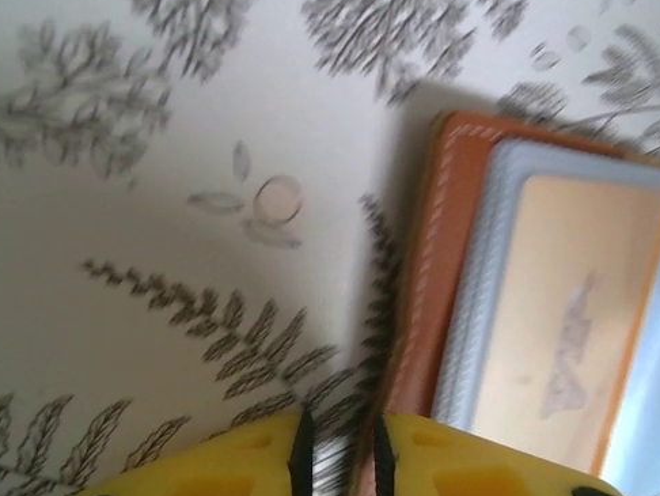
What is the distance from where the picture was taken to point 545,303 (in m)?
0.105

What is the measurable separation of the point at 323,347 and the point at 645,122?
96 mm

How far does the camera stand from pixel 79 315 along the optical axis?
0.070 meters

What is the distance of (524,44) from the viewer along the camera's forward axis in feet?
0.321

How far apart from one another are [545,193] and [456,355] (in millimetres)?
34

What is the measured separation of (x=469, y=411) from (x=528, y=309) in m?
0.023

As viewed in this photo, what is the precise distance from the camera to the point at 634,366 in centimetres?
13.3

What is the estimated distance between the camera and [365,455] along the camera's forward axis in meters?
0.101

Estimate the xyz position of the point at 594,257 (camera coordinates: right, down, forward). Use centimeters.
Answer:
(5.5, 0.2, 11.0)

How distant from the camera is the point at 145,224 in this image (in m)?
0.071

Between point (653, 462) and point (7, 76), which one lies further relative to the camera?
point (653, 462)

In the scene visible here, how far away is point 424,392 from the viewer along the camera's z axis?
0.096 metres

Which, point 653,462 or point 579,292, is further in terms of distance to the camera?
point 653,462

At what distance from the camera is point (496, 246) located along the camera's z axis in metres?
0.093

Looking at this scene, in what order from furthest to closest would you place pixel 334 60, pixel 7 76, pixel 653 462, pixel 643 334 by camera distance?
pixel 653 462 → pixel 643 334 → pixel 334 60 → pixel 7 76

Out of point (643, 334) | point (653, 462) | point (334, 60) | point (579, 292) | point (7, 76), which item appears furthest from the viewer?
point (653, 462)

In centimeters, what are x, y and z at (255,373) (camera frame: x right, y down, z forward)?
(-1.2, 2.0, 8.7)

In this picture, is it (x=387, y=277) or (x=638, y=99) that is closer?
(x=387, y=277)

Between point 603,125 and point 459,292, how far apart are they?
2.23 inches

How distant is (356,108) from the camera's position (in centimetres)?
8.3

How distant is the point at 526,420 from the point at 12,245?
10.0 cm

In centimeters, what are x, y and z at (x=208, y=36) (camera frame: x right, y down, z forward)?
(-1.6, -2.8, 6.9)

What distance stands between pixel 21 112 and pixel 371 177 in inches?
2.00
